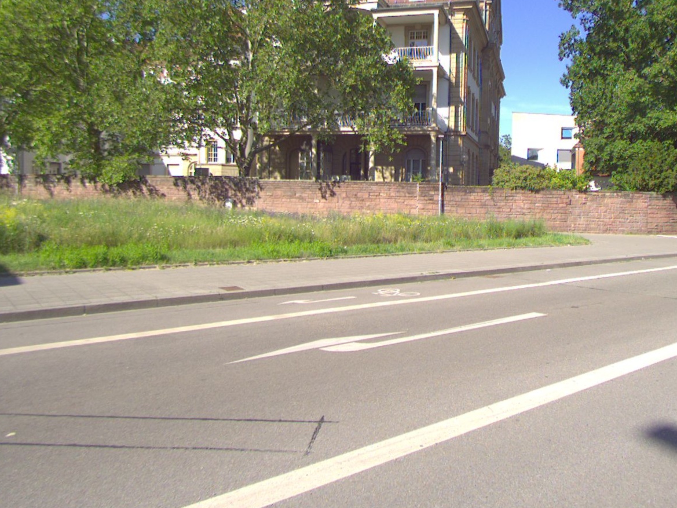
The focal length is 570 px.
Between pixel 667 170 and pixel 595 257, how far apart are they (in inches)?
704

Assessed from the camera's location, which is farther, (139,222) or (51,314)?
(139,222)

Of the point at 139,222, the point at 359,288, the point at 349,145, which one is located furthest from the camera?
the point at 349,145

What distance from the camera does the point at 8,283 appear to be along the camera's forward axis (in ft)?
31.6

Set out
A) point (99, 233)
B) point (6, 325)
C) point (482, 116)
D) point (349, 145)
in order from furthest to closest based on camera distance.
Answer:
point (482, 116) > point (349, 145) > point (99, 233) > point (6, 325)

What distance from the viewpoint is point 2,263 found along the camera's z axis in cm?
1074

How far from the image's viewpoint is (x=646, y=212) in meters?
30.4

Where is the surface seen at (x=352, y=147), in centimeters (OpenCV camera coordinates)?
(121, -844, 4703)

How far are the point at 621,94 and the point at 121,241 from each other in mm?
36748

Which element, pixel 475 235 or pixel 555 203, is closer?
pixel 475 235

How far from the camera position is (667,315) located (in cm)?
800

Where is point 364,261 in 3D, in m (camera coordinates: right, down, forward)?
(0.64, 0.17, 13.73)

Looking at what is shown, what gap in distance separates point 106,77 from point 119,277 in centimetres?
2248

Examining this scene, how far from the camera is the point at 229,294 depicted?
9637 millimetres

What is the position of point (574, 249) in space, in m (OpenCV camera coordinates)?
(7.66, -0.11, 18.10)

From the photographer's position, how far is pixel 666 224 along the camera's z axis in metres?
30.9

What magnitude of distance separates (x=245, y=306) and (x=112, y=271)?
3604mm

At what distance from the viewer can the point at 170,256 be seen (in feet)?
40.4

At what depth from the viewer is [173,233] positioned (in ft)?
46.0

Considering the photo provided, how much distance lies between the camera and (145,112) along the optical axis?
29.0 meters

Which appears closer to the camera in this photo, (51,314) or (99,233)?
(51,314)

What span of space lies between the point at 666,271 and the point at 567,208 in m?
16.5

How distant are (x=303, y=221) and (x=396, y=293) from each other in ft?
28.4
